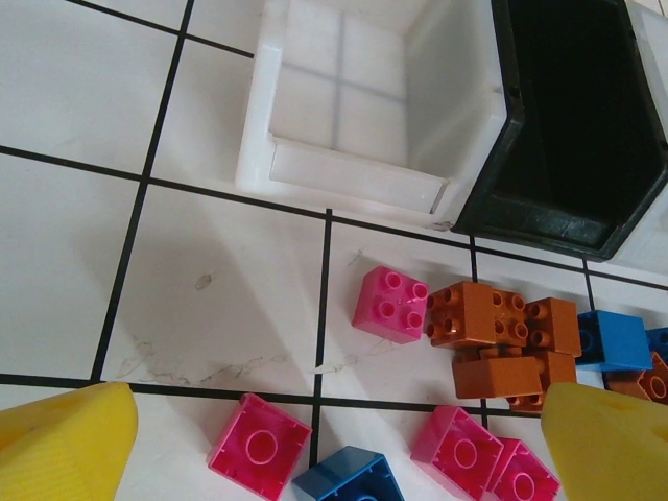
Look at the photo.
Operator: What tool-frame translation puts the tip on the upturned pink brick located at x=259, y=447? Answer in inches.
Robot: left by 1.2 inches, down by 2.9 inches, forward by 1.9 inches
